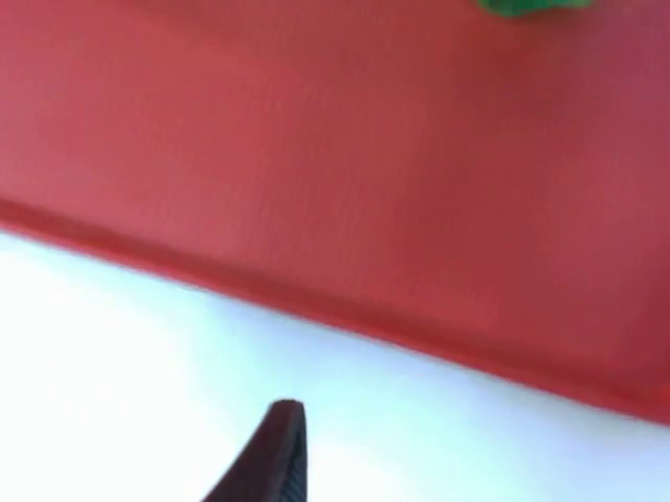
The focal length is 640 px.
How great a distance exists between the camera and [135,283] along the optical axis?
8.00 inches

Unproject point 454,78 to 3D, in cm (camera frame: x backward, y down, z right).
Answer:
(-20.5, -6.1, 3.9)

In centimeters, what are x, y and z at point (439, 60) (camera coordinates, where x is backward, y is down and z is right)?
(-20.6, -6.7, 3.4)

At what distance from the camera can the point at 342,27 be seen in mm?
206

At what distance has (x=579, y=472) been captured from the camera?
0.199 metres

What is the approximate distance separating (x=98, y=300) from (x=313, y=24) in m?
0.112

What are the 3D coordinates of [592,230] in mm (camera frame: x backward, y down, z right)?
(-202, -12, 81)

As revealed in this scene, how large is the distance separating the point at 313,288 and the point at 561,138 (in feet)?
0.303

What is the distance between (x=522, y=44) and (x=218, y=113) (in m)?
0.100

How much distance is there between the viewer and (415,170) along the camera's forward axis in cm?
20.3

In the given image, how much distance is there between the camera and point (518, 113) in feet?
0.672

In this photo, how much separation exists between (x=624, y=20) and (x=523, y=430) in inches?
5.33

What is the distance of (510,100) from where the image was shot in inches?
8.07

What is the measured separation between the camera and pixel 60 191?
0.659ft

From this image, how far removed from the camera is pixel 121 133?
0.203 m

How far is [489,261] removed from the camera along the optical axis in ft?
0.658

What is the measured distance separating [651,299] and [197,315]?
0.142m

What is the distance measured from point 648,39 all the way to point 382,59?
8.6cm
